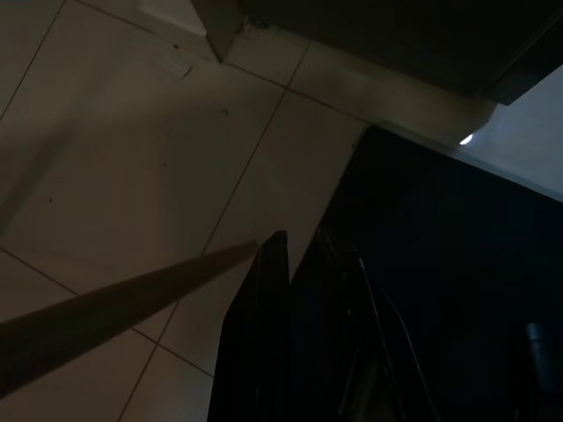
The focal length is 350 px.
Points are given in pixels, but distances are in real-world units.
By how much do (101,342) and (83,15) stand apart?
3.010 ft

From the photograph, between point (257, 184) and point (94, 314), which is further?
point (257, 184)

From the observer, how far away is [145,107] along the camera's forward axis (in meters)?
0.848

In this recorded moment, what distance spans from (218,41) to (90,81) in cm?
35.3

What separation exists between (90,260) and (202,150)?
1.211 feet

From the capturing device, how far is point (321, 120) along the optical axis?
795 millimetres

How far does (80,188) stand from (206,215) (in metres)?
0.324

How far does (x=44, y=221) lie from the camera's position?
847 mm

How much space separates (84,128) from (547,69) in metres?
0.954

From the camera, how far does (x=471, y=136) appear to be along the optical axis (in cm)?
73.9

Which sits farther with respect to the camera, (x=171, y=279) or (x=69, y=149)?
(x=69, y=149)

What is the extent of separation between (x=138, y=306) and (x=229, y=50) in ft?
2.233

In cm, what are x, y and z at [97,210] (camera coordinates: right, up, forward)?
(-43.9, -0.1, 83.3)

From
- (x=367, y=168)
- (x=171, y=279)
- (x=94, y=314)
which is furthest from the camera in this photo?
(x=367, y=168)

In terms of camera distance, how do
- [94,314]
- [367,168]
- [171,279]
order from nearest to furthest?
[94,314]
[171,279]
[367,168]

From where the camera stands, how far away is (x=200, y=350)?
75.8 cm

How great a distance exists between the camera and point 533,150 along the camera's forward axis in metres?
0.710

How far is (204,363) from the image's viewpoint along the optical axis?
75.3cm

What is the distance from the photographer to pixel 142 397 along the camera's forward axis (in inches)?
30.03

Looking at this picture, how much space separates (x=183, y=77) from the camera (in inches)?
33.33

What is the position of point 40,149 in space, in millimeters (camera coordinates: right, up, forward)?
(-598, 149, 867)

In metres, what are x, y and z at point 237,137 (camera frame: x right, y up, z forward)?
(-0.101, 0.167, 0.815)
